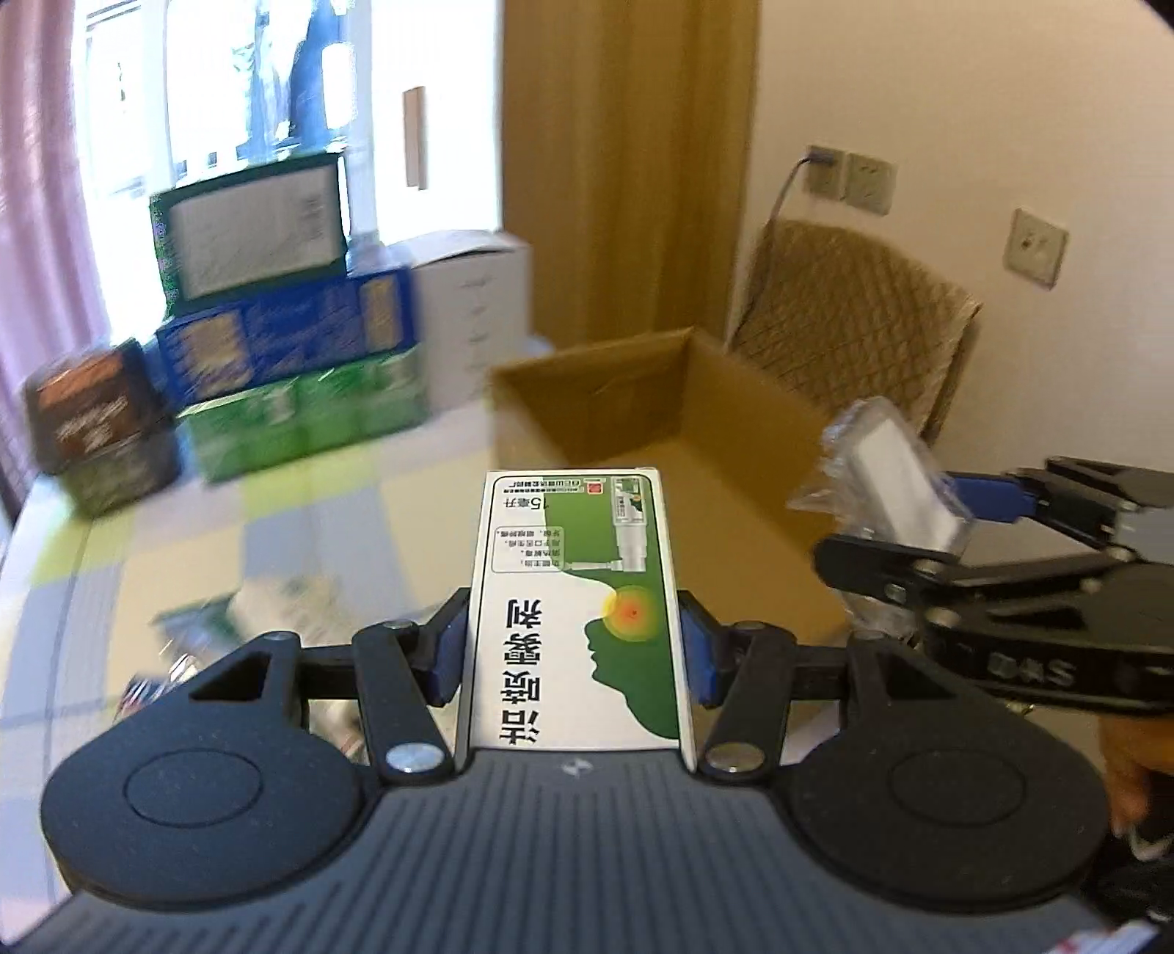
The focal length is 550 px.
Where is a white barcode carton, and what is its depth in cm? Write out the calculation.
Location: (572, 654)
Endpoints: (470, 613), (679, 619)
Apparent size = √((679 - 470)² + (619 - 613)²) = 209 px
Actual size ≈ 5.0 cm
Depth = focal length × actual size / apparent size = 550 × 5.0 / 209 = 13.2 cm
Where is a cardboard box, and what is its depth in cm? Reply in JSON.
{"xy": [470, 279], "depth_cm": 55.9}
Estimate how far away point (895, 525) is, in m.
0.157
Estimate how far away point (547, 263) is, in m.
0.800
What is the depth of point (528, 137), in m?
0.667
